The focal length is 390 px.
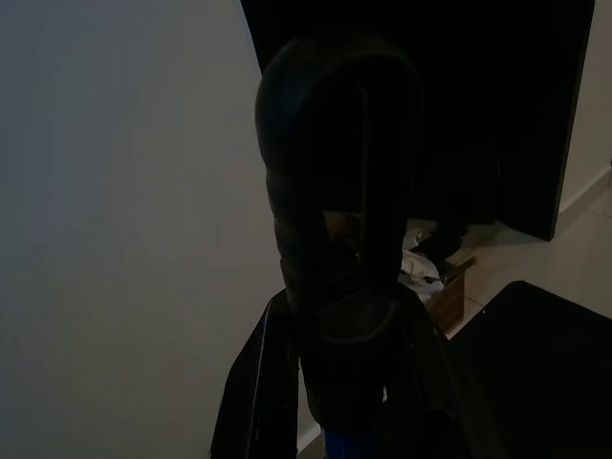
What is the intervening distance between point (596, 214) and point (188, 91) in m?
1.195

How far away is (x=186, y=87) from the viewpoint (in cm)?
42.2

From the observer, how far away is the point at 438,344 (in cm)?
7.4

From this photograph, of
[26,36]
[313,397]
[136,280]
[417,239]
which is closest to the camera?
[313,397]

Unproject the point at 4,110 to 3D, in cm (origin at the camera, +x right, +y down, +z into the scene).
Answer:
(-27.0, -10.2, 34.5)

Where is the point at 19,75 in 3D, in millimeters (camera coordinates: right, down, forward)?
(-254, -132, 342)

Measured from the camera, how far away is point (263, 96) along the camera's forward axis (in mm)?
61

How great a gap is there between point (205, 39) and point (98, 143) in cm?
15.8

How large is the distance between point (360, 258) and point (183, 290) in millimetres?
457

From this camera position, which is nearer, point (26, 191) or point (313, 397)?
point (313, 397)

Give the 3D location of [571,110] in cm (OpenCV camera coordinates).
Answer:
(62.3, -26.9, 91.0)

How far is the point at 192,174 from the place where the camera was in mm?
456

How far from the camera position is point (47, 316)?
0.418 m

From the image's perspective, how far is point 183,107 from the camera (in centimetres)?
42.7

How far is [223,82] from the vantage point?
44.2 cm

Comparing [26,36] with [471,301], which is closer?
[26,36]

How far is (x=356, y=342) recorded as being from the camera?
75 mm

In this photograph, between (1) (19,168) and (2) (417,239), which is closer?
(1) (19,168)

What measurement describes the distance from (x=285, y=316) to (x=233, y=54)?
0.422 metres

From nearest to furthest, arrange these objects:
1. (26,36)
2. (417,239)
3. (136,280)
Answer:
(26,36) → (136,280) → (417,239)

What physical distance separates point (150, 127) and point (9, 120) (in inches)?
4.78

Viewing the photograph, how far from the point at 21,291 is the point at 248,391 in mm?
437

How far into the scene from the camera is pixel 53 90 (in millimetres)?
359
